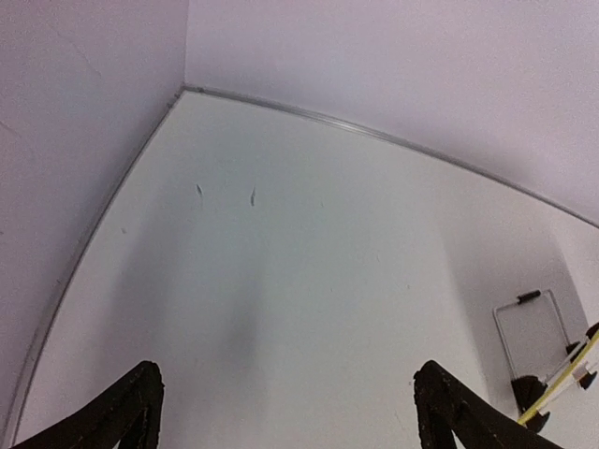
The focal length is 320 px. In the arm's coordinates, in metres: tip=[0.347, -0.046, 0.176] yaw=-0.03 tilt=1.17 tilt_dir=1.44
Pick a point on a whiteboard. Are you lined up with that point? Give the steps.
Whiteboard: pixel (290, 259)
Where the gripper would land if lowered vertically: (241, 418)
Offset right in the image ≈ 0.039 m
Offset up in the image ≈ 0.163 m
Image right, in the arm's axes = (cos(yaw), sin(yaw)) = (cos(-0.03), sin(-0.03)) = (1.000, -0.030)
Image up, in the arm's axes = (-sin(yaw), cos(yaw)) = (0.030, 1.000)
Move = offset right × image right + offset up × image up = 0.039 × (1.000, -0.030) + 0.163 × (0.030, 1.000) = (0.044, 0.162) m
Goal = tip + move = (0.347, -0.046) + (0.044, 0.162) = (0.391, 0.116) m
Length of the move = √(0.044² + 0.162²) = 0.168 m
Lined up (within 0.02 m)? 0.168 ≥ 0.02, so no
